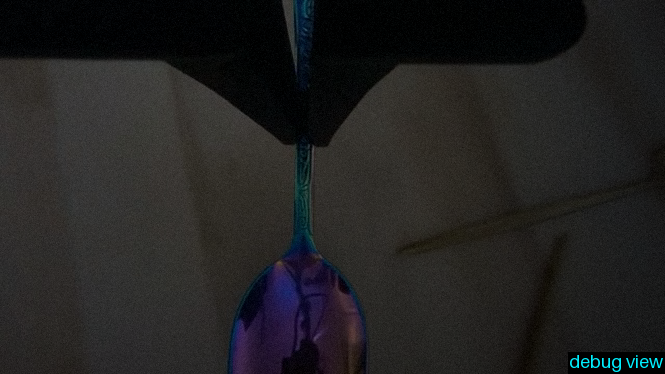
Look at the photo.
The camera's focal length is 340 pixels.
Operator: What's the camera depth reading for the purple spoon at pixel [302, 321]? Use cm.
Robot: 9.9
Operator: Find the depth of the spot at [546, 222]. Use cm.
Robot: 15.5
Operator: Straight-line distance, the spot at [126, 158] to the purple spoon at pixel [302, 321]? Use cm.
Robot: 10.3
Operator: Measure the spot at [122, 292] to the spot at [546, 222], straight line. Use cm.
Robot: 18.5
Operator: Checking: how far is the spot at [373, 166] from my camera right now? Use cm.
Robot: 15.2
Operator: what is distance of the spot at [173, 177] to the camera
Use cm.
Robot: 14.2
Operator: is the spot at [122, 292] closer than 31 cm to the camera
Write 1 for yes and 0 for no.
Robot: 1
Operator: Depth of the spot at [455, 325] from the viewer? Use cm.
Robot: 14.1
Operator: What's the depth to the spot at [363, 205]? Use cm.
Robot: 14.8
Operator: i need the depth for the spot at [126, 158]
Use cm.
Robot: 14.2
